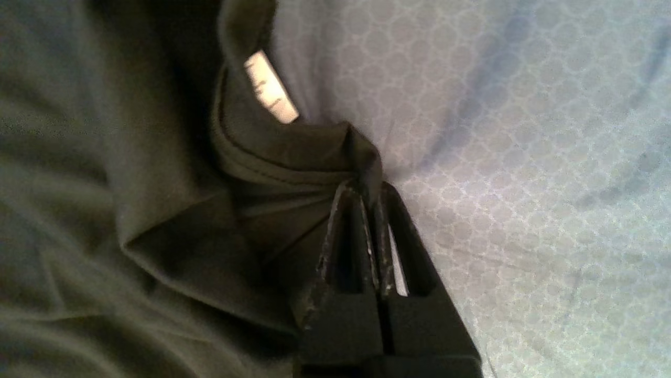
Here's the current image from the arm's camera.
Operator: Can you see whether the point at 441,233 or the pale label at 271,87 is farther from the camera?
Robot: Looks like the point at 441,233.
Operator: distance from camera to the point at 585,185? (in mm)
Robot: Roughly 119 millimetres.
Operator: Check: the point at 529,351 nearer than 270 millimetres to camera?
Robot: yes
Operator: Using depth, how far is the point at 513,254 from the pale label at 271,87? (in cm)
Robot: 10.9 centimetres
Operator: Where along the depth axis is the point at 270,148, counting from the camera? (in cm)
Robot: Roughly 11.1 centimetres.
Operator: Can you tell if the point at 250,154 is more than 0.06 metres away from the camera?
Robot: yes
